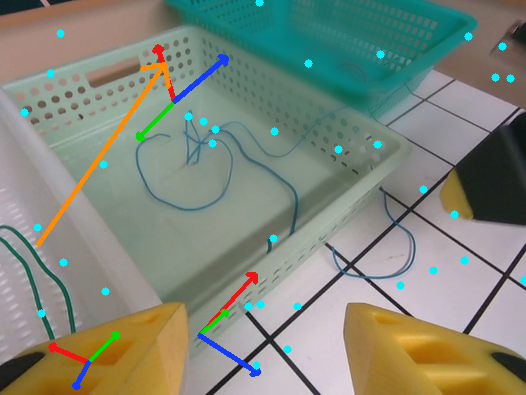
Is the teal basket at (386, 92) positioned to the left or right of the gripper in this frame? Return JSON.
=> {"value": "right"}
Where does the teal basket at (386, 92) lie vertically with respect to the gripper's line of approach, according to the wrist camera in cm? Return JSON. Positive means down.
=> {"down_cm": -2.7}
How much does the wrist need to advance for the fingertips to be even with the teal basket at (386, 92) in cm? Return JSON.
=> {"value_cm": 24.6}
